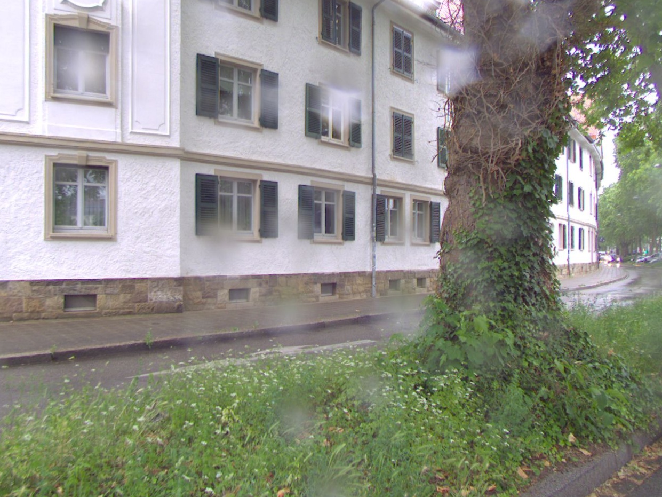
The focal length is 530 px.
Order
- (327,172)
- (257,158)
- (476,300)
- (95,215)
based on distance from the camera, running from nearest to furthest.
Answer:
1. (476,300)
2. (95,215)
3. (257,158)
4. (327,172)

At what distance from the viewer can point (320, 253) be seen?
16098mm

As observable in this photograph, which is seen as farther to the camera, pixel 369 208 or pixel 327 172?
pixel 369 208

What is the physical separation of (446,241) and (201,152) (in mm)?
9293

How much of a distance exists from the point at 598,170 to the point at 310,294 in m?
47.2

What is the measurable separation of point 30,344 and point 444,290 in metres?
6.92

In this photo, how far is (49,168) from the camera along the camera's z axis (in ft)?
36.4

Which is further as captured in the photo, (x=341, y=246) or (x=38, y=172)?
(x=341, y=246)

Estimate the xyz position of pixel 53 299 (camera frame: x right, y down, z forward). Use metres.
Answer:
(-6.06, 1.07, 11.03)

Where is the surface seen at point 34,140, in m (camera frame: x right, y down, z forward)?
(-6.39, -2.24, 10.87)

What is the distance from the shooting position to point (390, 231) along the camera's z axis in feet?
62.5

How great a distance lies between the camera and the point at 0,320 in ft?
34.5

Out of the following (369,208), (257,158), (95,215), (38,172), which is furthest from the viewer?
(369,208)

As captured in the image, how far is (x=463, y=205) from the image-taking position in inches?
202

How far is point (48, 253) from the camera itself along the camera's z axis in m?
11.1

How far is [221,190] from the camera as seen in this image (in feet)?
46.9

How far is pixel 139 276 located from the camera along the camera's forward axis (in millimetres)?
11998

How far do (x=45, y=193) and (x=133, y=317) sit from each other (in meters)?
3.24

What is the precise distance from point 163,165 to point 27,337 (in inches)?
201

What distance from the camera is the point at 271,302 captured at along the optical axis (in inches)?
572

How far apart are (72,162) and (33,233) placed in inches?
68.1

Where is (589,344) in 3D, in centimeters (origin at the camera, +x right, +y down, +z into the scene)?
(324, 116, 702)

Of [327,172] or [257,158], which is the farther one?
[327,172]
